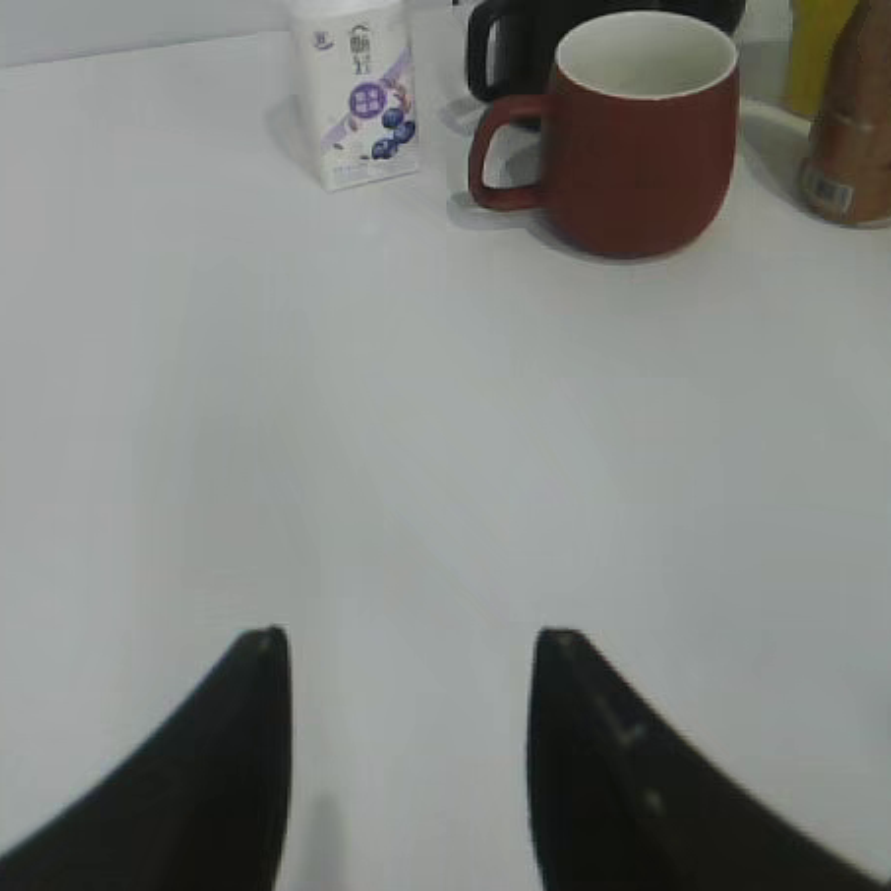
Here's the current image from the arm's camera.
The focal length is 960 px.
Q: Gripper needs to face the cup handle located at (522, 107). What's the shift across and up/down? I need it in inches.
A: 2 right; 2 up
Q: Guess how far the cup handle located at (522, 107) is from the lens. I need it in inches.
A: 17
